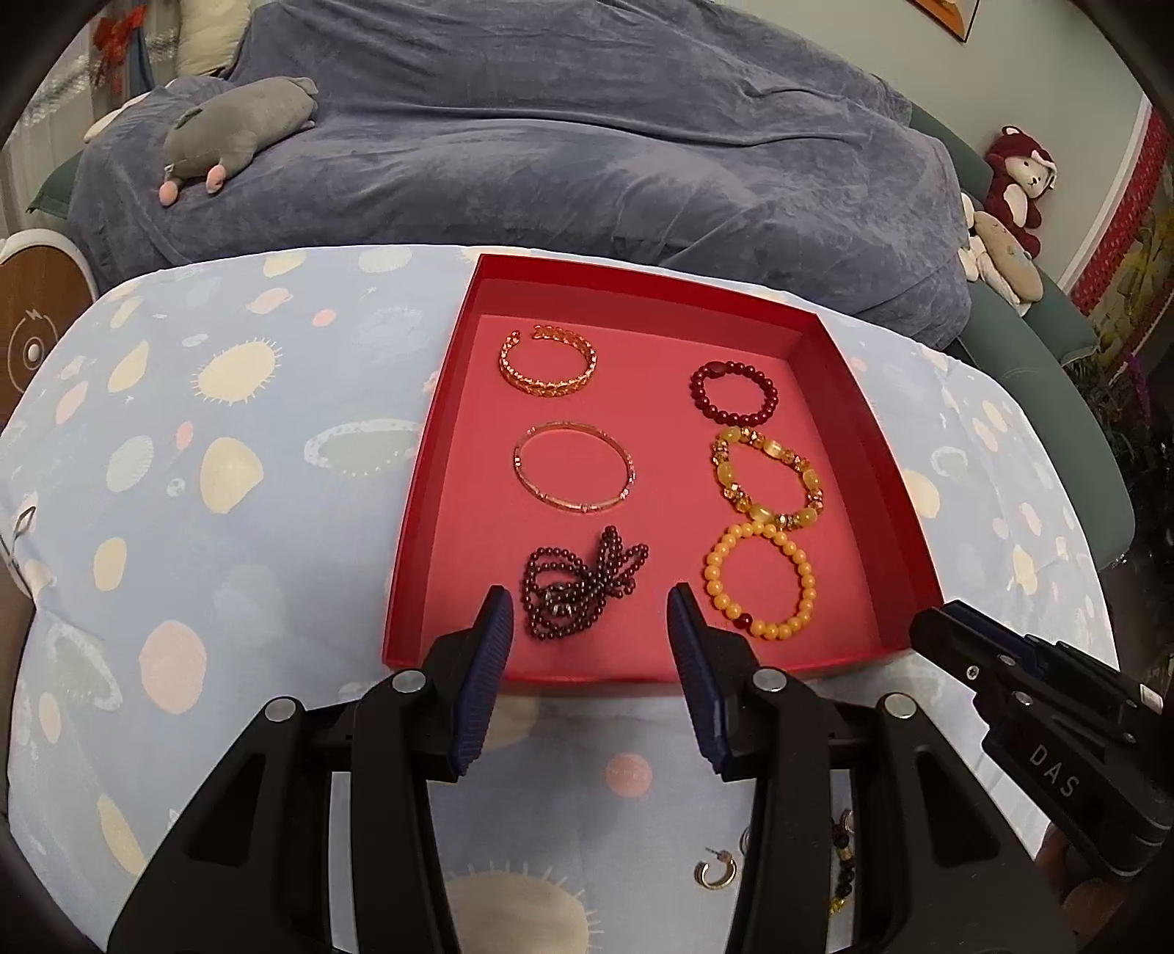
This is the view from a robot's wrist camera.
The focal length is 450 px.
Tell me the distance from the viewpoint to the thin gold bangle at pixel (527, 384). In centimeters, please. 25.1 cm
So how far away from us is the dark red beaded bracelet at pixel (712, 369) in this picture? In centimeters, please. 28.8 cm
